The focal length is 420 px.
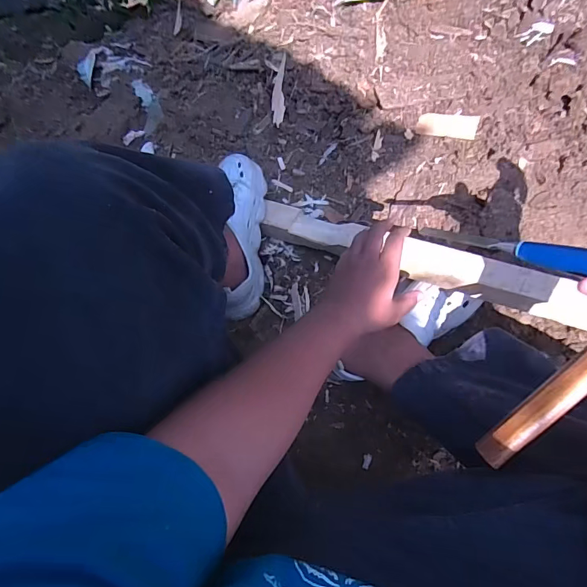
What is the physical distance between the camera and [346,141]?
78.3 centimetres

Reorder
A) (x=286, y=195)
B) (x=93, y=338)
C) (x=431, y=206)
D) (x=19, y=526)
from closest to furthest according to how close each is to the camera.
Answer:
1. (x=19, y=526)
2. (x=93, y=338)
3. (x=431, y=206)
4. (x=286, y=195)

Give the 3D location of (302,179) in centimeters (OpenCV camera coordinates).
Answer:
(1.8, -22.0, 80.5)

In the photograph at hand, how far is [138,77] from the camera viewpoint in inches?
50.60

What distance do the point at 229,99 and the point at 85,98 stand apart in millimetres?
994

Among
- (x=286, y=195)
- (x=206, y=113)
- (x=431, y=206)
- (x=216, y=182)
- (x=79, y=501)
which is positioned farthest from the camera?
(x=206, y=113)

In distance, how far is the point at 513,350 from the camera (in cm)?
52.3

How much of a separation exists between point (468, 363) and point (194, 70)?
3.486ft

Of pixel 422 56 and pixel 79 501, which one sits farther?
pixel 422 56

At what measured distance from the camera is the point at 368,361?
0.573m

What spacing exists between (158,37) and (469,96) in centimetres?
124.5

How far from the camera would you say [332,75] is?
84.3 cm

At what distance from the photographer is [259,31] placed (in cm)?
108.6

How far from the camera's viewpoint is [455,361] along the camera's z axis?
52.8 cm

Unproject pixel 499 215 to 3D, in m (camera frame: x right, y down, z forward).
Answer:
(0.312, -0.119, 0.631)

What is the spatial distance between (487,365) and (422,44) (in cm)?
65.8

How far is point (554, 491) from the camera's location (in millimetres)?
344

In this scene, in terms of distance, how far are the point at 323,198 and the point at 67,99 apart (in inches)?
56.12

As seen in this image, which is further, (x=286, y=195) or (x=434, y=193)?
(x=286, y=195)

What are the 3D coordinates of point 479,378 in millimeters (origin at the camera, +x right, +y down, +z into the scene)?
(218, 100, 490)

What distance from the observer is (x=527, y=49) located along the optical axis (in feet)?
2.520

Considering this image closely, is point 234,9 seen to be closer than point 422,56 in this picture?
No

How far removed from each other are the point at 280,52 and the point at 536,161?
0.589m
